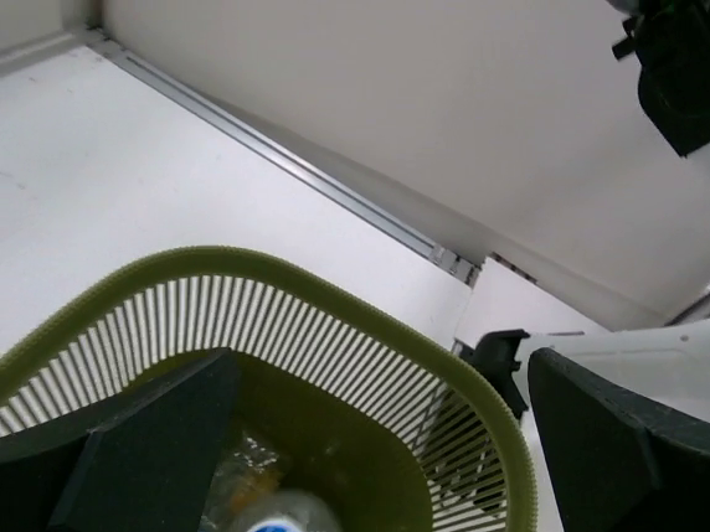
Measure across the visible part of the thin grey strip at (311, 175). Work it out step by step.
Actual span ≈ 69.1 cm
Edge pixels: (96, 42), (473, 276)
Span in pixels = √((473 − 96)² + (276 − 42)²) = 444 px
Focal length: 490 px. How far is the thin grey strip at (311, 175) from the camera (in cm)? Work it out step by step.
Depth = focal length × actual span ÷ span in pixels = 490 × 69.1 ÷ 444 = 76.3 cm
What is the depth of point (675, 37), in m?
0.253
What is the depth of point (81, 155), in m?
0.611
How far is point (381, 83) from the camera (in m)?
0.696
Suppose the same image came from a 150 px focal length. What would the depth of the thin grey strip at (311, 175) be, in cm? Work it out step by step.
Depth = focal length × actual span ÷ span in pixels = 150 × 69.1 ÷ 444 = 23.3 cm
